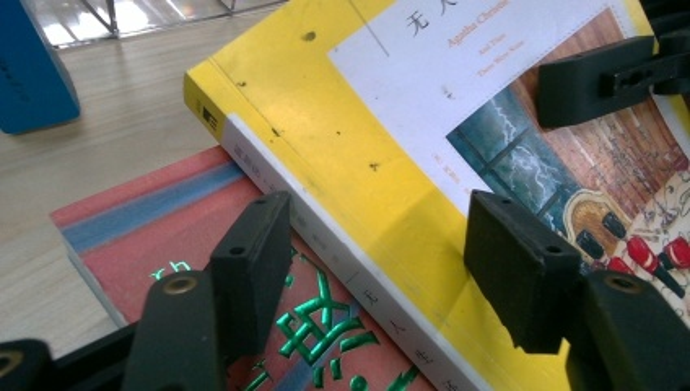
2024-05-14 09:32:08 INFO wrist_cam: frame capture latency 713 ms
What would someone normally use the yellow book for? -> Reading
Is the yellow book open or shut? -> Shut
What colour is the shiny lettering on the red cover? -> Green
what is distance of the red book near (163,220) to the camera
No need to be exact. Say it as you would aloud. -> Ten centimetres.
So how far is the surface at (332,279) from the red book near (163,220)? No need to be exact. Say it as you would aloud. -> Five centimetres.
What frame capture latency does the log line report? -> The log line reports a frame capture latency of 713 ms.
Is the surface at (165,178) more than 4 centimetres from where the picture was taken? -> Yes.
